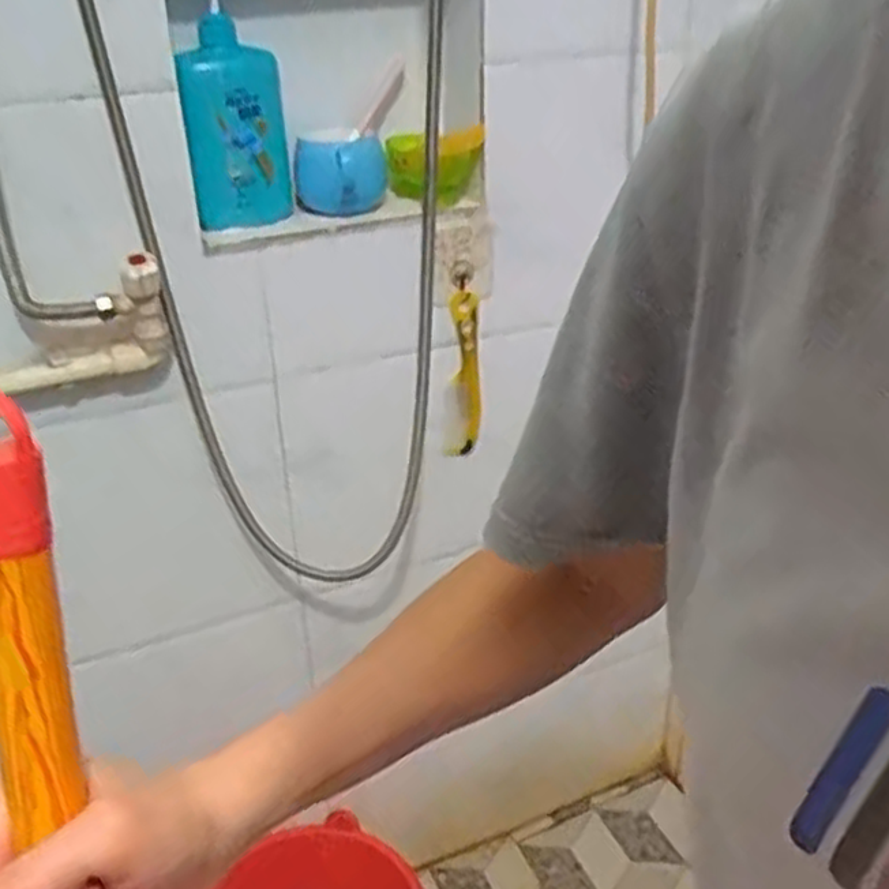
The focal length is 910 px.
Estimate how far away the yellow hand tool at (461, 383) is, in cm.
104.8
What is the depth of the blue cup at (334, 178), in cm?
91.6
